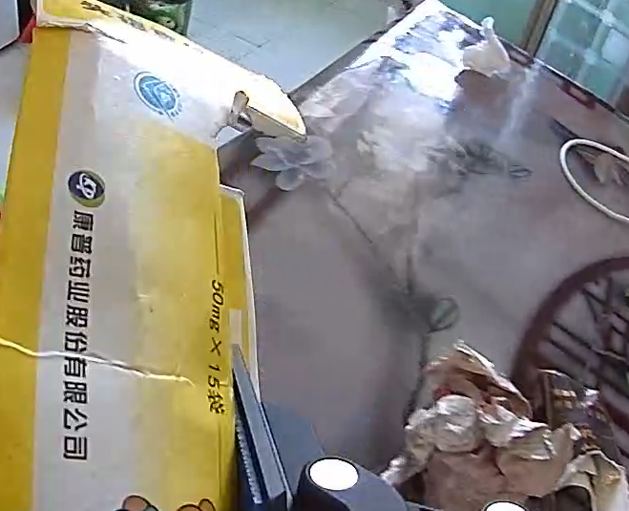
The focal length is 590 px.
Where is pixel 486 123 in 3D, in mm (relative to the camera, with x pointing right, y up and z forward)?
(160, 113, 509)

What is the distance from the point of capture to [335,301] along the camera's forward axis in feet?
1.100

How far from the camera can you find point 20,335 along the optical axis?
0.240 feet

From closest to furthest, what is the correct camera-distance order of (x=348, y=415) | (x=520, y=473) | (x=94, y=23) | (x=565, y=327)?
(x=94, y=23) < (x=520, y=473) < (x=348, y=415) < (x=565, y=327)

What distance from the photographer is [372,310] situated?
1.107ft

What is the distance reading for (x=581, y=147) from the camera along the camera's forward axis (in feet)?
1.759

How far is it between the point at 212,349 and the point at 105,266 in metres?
0.023

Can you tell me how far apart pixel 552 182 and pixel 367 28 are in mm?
1974

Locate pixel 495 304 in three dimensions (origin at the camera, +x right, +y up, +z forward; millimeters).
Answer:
(119, -32, 368)

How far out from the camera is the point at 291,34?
207.1 centimetres

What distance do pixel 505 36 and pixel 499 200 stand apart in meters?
2.328

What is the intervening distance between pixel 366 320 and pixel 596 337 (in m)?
0.176

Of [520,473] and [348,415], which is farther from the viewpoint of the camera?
[348,415]

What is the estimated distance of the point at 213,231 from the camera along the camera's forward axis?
10.6cm

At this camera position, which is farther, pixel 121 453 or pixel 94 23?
pixel 94 23

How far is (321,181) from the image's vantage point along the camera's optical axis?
399 mm

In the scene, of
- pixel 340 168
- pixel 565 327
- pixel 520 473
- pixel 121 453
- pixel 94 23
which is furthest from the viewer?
pixel 340 168

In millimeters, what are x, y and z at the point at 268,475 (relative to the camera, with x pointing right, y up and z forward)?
(-6, -33, 85)

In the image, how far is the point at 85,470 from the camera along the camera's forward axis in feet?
0.236

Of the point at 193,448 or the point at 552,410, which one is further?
the point at 552,410

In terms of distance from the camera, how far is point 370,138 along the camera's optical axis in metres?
0.448

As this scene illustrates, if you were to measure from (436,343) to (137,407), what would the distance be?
0.273 m

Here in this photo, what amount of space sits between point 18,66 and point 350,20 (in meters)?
1.327
